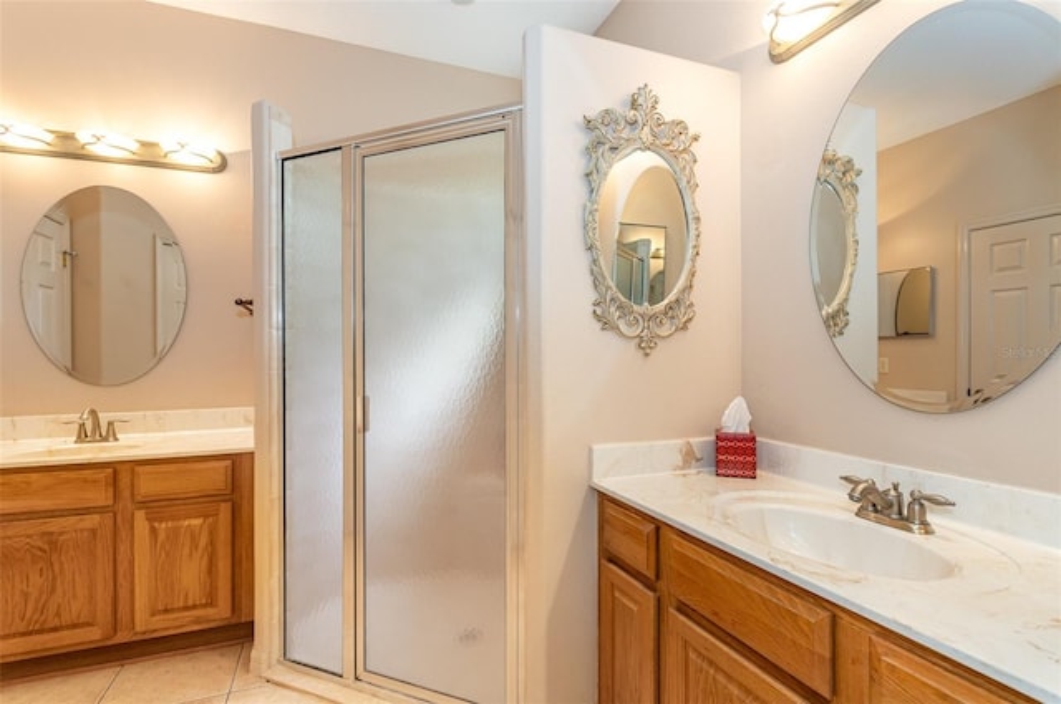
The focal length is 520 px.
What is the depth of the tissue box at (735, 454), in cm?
171.7
